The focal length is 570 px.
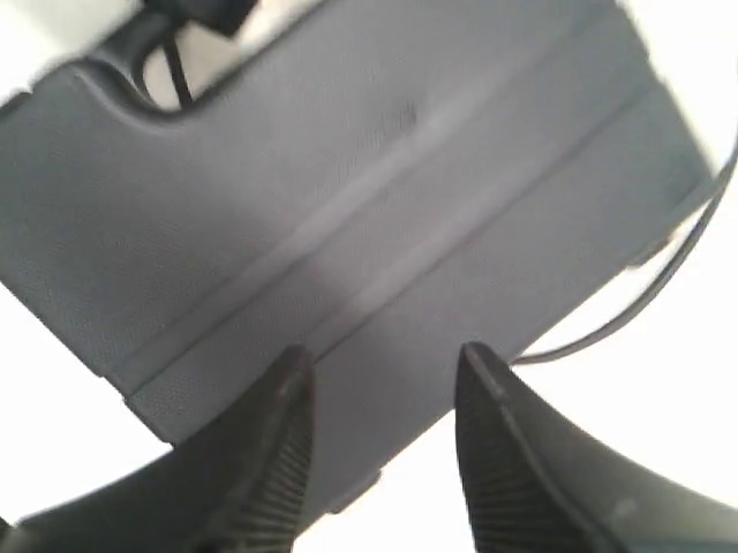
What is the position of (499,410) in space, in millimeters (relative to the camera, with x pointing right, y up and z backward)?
(20, -24, -88)

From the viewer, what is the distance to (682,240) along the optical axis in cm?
32.4

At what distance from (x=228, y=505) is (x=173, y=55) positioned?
11.62 inches

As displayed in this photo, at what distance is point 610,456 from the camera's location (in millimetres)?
74

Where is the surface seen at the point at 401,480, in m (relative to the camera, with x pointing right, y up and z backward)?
(0.019, -0.125, -0.314)

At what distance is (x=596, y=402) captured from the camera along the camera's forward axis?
31.7 cm

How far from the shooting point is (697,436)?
0.315m

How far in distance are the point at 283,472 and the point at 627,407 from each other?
0.283m

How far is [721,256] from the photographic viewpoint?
12.69 inches

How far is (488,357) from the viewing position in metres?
0.109

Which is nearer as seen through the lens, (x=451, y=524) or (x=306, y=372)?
(x=306, y=372)

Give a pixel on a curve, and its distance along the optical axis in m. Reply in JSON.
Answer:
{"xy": [626, 316], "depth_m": 0.320}

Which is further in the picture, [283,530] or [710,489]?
[710,489]

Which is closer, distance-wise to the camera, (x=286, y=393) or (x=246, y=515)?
(x=246, y=515)

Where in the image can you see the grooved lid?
(346, 207)

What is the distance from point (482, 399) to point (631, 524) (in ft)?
0.132

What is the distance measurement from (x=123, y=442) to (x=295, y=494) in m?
0.254

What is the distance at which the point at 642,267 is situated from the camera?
1.058ft

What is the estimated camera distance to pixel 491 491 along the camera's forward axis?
9.1cm
